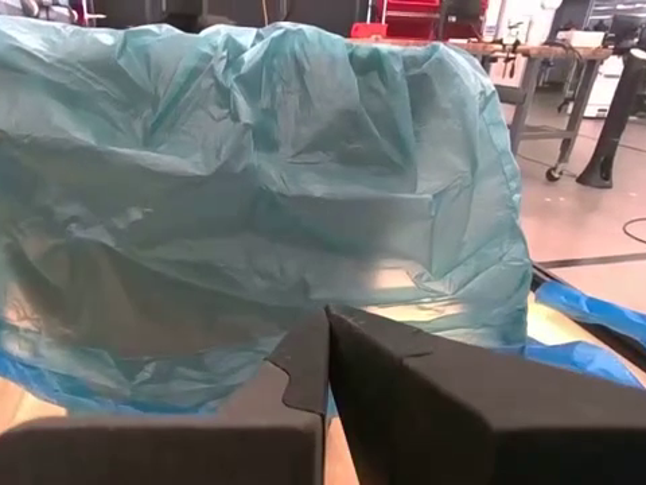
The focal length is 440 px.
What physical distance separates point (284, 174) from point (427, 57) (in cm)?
6.6

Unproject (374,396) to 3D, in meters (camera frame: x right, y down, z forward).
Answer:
(0.007, 0.022, 0.064)

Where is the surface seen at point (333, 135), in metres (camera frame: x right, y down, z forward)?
(0.003, -0.036, 0.148)

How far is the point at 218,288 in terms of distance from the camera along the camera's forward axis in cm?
15.5

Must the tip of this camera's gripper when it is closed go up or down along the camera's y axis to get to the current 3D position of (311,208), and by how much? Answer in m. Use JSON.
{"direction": "up", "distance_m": 0.031}

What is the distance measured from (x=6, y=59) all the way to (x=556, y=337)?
450mm

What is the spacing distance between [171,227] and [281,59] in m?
0.07

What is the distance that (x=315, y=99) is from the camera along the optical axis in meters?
0.14

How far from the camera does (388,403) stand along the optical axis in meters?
0.06

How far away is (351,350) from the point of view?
0.269 ft

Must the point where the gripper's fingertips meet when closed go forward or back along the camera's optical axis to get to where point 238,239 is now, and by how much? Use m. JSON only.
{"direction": "forward", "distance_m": 0.043}

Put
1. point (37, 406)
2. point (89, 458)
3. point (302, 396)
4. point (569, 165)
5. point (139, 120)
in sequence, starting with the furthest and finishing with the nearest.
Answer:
point (569, 165), point (37, 406), point (139, 120), point (302, 396), point (89, 458)

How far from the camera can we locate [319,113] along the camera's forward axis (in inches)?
5.75

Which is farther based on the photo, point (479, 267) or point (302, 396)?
point (479, 267)

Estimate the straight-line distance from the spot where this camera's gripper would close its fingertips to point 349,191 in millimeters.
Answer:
55

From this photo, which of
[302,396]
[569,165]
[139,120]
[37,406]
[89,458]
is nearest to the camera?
[89,458]

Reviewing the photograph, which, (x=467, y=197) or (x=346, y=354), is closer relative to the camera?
(x=346, y=354)

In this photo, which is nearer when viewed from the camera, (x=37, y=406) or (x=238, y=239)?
(x=238, y=239)

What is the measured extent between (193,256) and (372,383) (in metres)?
0.10

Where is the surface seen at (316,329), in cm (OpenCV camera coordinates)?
(-0.1, 1.8, 9.0)

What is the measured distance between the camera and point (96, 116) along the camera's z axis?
140mm

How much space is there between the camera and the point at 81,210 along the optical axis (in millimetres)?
147

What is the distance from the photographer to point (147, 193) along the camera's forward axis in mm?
144

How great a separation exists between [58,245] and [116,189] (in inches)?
1.32

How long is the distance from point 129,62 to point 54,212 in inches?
2.33

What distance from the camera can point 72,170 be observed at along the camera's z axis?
141 mm

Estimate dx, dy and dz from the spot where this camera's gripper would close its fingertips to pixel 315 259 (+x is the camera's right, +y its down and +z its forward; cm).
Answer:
(-0.3, -1.3, 4.8)
